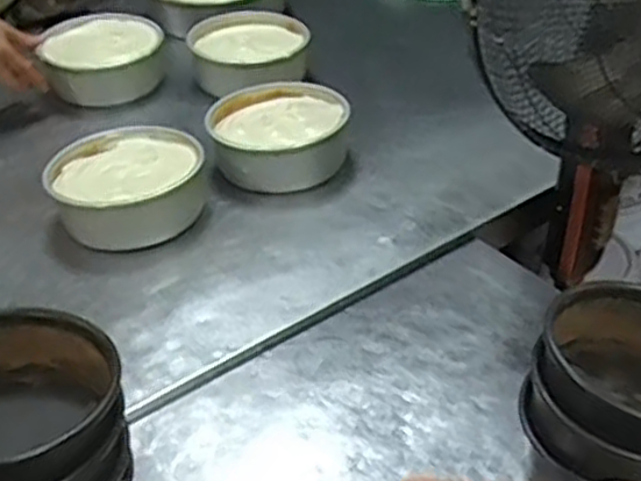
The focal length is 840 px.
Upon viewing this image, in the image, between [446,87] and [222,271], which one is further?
[446,87]

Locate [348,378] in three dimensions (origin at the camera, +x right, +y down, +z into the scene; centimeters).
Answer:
(2.8, 13.7, 83.5)

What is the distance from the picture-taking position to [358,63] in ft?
4.39

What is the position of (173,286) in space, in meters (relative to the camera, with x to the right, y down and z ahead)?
(-0.165, 0.052, 0.952)

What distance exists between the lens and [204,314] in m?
0.91

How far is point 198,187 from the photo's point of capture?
107.1 centimetres

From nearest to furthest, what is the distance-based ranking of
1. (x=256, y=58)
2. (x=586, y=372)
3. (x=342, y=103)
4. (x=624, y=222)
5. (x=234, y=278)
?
(x=586, y=372), (x=234, y=278), (x=342, y=103), (x=256, y=58), (x=624, y=222)

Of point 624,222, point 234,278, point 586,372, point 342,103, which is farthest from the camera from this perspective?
point 624,222

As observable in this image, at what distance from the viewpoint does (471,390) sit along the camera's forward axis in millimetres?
823

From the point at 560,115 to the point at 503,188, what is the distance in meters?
0.23

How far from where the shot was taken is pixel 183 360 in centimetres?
85.7

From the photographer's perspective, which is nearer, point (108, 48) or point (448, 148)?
point (448, 148)

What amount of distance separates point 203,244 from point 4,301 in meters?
0.23

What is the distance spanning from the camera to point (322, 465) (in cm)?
75.4

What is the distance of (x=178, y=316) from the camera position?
91.0 cm

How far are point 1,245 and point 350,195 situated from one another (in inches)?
17.08

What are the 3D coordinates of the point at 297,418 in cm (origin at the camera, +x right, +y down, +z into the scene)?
(-2.2, 16.8, 79.0)

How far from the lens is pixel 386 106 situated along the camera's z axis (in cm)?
125.3

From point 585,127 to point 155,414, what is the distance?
53.8 centimetres

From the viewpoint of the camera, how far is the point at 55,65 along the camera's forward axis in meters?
1.27

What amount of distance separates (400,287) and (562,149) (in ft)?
0.78

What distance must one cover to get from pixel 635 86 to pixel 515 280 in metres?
0.28

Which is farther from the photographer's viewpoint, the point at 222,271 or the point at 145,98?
the point at 145,98
